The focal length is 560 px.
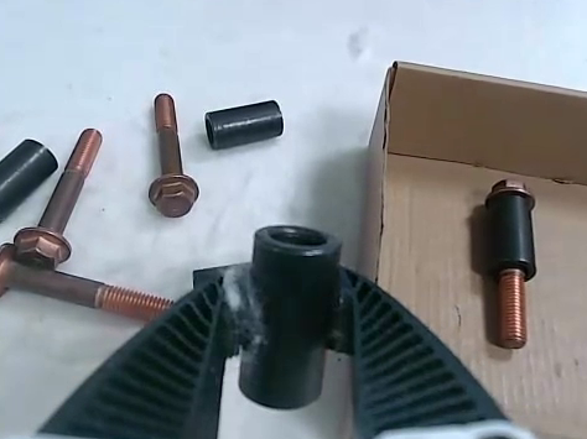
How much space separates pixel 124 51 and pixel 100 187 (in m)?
0.106

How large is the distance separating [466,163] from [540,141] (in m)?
0.036

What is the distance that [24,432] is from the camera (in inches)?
7.19

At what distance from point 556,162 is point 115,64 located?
236 mm

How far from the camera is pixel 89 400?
91mm

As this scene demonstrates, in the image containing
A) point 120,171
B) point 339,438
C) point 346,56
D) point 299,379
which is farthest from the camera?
point 346,56

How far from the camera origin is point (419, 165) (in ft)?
0.899

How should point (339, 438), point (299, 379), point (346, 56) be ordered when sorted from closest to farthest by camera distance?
point (299, 379)
point (339, 438)
point (346, 56)

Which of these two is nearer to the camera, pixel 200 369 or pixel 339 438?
pixel 200 369

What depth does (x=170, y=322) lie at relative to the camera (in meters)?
0.110

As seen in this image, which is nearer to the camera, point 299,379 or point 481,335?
point 299,379

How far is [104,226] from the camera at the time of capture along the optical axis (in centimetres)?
23.7

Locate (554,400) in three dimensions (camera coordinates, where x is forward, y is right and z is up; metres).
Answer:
(0.206, 0.096, -0.067)

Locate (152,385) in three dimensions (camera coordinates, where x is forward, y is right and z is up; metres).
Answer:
(0.095, -0.023, -0.027)

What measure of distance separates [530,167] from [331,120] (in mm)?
103

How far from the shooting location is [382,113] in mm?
230

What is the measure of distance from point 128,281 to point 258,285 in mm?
115

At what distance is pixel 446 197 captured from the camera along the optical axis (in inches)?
10.35

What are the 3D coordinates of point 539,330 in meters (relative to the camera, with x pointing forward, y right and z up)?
(0.223, 0.099, -0.045)

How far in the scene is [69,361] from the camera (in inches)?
7.82

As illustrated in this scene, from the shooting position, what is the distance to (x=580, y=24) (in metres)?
0.383

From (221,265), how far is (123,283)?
3.8 cm

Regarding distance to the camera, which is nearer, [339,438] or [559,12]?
[339,438]
